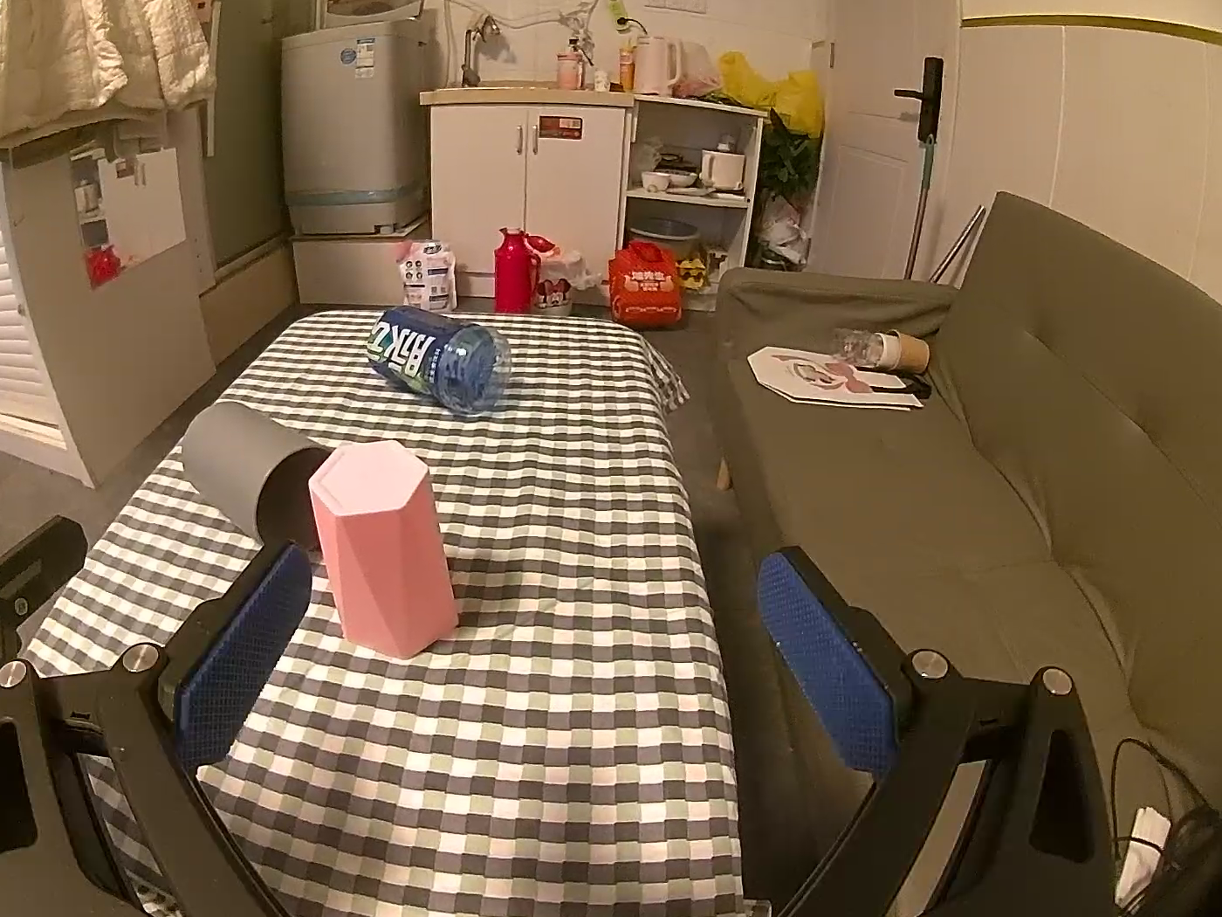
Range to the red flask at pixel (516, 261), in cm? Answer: Seen from the camera, the red flask at pixel (516, 261) lies at a depth of 161.3 cm.
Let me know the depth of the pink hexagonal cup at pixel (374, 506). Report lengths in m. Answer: The pink hexagonal cup at pixel (374, 506) lies at roughly 0.208 m from the camera.
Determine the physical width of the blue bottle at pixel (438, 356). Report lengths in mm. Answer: In reality, the blue bottle at pixel (438, 356) is 63 mm wide.
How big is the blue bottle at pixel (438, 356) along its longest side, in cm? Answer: The length of the blue bottle at pixel (438, 356) is about 12.3 cm.
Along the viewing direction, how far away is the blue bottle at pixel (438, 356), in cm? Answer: The distance from the camera to the blue bottle at pixel (438, 356) is 40.8 cm.
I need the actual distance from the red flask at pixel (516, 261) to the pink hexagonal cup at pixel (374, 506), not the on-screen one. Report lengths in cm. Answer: Straight-line distance, the red flask at pixel (516, 261) to the pink hexagonal cup at pixel (374, 506): 147.1 cm.
